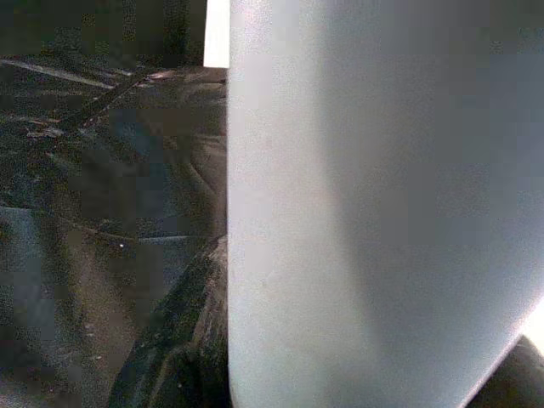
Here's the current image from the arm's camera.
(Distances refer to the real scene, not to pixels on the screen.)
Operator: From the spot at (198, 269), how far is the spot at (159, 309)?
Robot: Around 1.1 centimetres.
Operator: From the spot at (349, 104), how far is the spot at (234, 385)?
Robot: Around 5.3 centimetres.
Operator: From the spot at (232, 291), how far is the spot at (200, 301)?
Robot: Around 0.7 centimetres.
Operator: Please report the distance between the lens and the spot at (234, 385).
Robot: About 6.3 centimetres from the camera.
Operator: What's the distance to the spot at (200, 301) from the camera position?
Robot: Roughly 6.4 centimetres.
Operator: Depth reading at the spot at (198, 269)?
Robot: It's about 7.2 centimetres away.
